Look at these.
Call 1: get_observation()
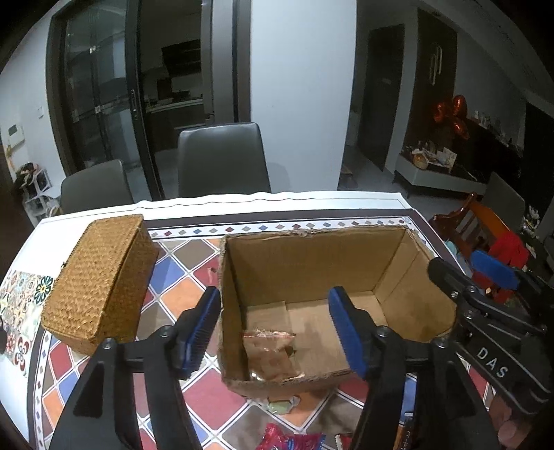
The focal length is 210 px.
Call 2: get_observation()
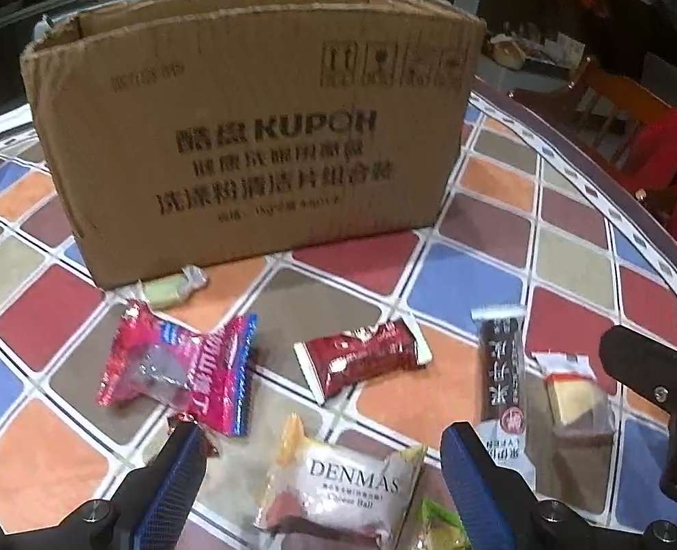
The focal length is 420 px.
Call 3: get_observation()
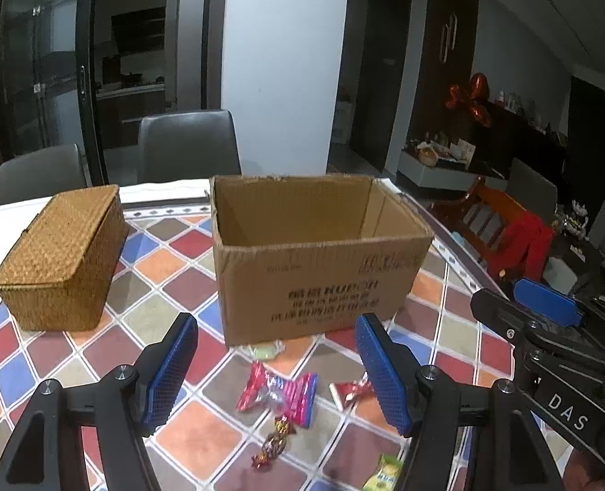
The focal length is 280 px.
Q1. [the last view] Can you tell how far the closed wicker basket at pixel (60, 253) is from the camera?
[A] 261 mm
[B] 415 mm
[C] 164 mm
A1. A

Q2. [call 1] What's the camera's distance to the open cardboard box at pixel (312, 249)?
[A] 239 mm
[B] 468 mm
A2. A

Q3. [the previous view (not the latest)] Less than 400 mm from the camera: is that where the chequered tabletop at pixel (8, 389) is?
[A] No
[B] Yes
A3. B

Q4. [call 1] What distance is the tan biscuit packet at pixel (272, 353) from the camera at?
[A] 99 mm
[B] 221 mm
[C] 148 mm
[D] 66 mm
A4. B

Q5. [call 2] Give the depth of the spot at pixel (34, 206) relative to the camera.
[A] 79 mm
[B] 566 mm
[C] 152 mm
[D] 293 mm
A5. D

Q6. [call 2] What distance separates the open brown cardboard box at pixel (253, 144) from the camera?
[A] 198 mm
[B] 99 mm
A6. A

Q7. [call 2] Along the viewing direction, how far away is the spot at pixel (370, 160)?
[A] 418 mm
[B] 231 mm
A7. B

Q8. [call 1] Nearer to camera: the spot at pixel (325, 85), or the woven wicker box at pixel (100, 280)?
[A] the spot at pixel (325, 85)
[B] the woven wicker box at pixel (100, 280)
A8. B

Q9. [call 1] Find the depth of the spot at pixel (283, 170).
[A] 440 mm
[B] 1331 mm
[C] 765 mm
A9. B

